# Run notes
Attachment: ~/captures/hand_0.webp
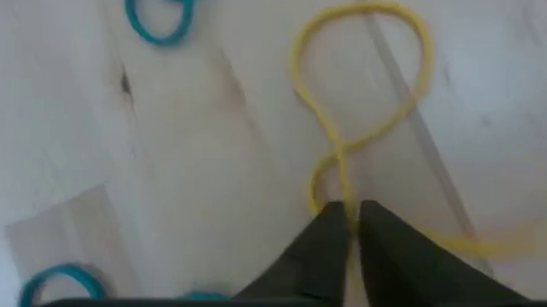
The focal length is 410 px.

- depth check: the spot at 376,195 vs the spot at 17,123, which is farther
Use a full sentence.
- Checking the spot at 376,195 against the spot at 17,123, the farther from the camera turns out to be the spot at 17,123.
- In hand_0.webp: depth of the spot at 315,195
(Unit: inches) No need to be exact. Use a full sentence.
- The range from the camera to the spot at 315,195 is 5 in.
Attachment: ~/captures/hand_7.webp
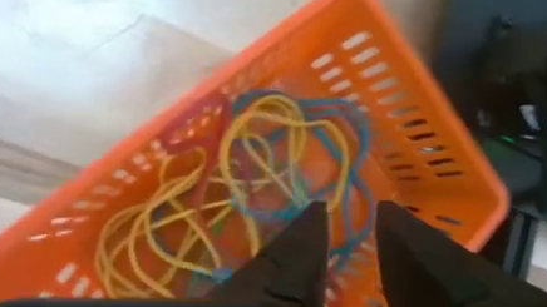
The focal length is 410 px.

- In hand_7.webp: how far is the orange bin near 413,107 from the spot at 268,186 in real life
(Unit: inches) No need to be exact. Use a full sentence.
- The real-world distance between the spot at 268,186 and the orange bin near 413,107 is approximately 3 in.
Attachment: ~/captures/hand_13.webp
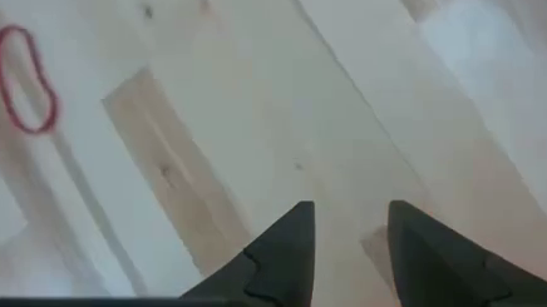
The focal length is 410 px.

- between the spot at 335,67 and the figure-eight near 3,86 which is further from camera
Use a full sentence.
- Of the pair the spot at 335,67 and the figure-eight near 3,86, the one farther out is the figure-eight near 3,86.
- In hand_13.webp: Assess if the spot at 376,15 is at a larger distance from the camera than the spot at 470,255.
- yes
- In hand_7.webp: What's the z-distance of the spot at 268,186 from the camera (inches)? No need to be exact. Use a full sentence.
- The estimated depth of the spot at 268,186 from the camera is 7 in.
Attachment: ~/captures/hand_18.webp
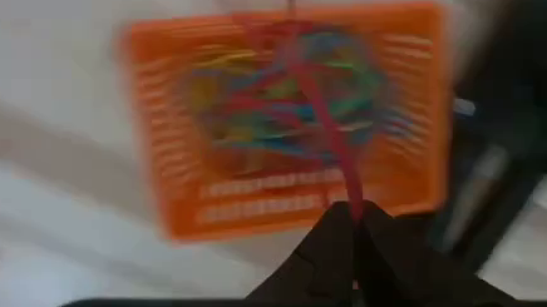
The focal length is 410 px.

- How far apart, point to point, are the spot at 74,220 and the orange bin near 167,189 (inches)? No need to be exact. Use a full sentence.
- Measured in 3D, the distance from the spot at 74,220 to the orange bin near 167,189 is 4 in.
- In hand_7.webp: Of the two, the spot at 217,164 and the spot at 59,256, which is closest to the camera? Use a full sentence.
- Looking at the spot at 217,164 and the spot at 59,256, the camera sits closer to the spot at 59,256.
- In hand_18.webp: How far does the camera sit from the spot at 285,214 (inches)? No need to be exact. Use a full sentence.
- The camera is separated from the spot at 285,214 by 9 in.
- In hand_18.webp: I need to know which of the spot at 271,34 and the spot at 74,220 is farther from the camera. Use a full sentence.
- Seen from the camera, of the spot at 271,34 and the spot at 74,220 the further one is the spot at 74,220.
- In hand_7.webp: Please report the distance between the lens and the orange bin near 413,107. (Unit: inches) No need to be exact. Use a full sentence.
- The depth at the orange bin near 413,107 is 6 in.
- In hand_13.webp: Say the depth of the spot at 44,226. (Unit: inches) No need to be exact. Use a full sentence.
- The camera sees the spot at 44,226 at a depth of 11 in.
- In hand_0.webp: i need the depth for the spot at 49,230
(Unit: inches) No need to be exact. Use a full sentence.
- The spot at 49,230 has a depth from the camera of 5 in.
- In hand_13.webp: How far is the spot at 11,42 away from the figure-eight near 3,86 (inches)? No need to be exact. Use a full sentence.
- The distance separating the spot at 11,42 and the figure-eight near 3,86 is roughly 1 in.
